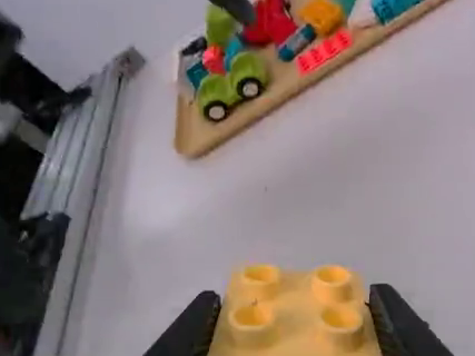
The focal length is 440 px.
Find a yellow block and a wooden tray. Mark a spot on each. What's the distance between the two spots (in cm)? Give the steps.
Yellow block: at (322, 12), depth ≈ 49.7 cm
Wooden tray: at (198, 136), depth ≈ 51.9 cm
Difference across the image ≈ 20.2 cm
Depth difference = 51.9 − 49.7 = 2.2 cm
Straight-line distance = √(difference across the image² + depth difference²) = √(20.2² + 2.2²) = 20.3 cm
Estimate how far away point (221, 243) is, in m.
0.390
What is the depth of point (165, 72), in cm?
73.0
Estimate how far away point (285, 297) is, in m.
0.093
